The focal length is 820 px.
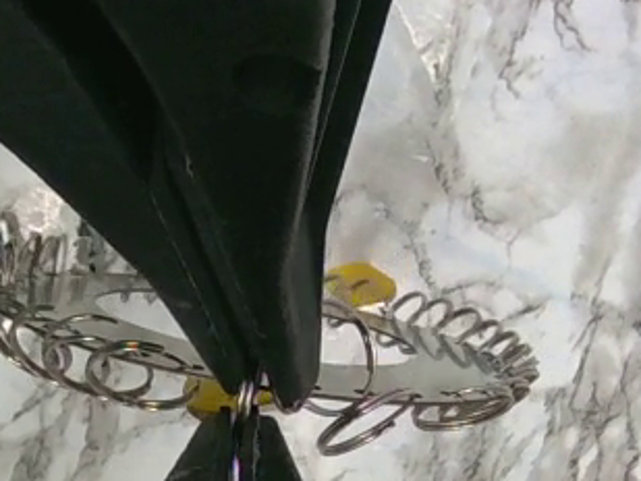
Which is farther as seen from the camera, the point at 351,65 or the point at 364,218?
the point at 364,218

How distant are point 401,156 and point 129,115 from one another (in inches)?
10.56

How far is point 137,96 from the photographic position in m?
0.084

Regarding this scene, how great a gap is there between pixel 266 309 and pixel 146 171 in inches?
1.26

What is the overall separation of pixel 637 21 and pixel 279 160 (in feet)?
0.983

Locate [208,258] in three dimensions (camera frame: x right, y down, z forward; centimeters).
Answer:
(-1.5, 0.2, 10.8)

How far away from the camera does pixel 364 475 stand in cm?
36.5

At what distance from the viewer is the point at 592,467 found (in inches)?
14.59

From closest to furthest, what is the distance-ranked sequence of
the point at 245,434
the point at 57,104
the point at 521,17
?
the point at 57,104 → the point at 245,434 → the point at 521,17

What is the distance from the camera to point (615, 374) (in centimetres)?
36.5

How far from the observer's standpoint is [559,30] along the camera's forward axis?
0.343m

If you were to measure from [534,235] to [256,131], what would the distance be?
28.8cm

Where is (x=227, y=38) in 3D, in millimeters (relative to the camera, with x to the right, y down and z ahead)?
(-8, -16, 68)

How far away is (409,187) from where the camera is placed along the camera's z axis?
34.9 centimetres

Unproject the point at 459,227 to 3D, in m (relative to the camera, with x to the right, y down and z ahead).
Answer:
(0.059, -0.005, 0.352)

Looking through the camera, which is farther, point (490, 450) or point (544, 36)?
point (490, 450)

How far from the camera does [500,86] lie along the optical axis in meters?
0.345

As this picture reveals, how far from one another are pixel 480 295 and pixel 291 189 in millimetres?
276

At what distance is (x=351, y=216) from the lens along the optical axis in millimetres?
348

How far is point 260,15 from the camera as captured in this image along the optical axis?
6.5 cm

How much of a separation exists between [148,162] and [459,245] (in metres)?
0.274

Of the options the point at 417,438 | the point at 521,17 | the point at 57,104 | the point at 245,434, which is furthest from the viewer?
the point at 417,438

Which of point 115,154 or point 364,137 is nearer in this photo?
point 115,154
